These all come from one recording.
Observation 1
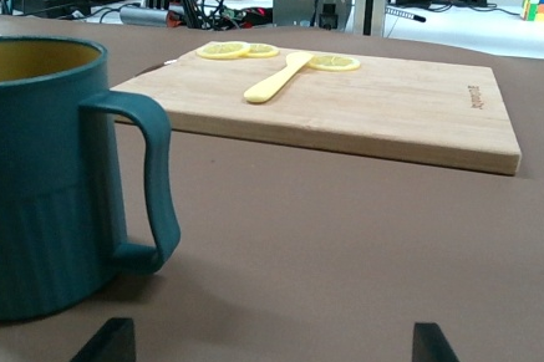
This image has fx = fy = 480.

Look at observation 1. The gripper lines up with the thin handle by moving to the left.
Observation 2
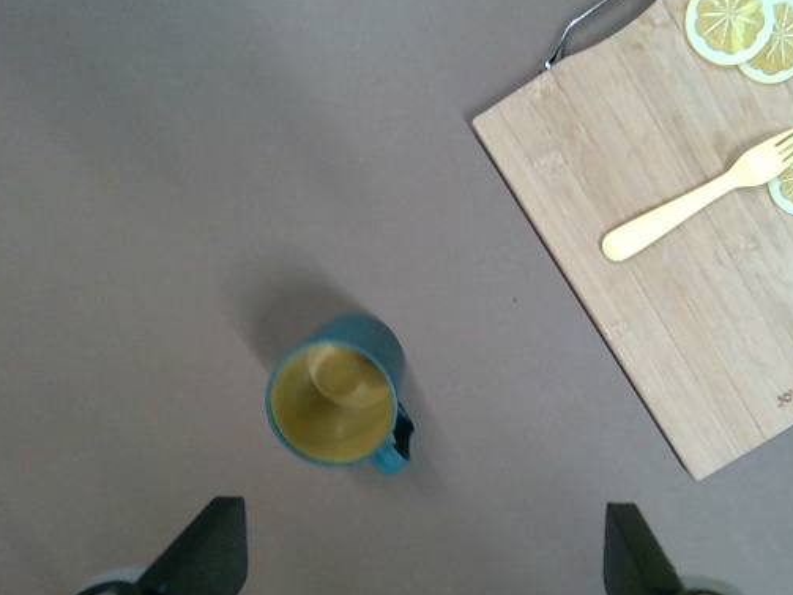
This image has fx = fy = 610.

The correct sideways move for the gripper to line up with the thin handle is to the right.
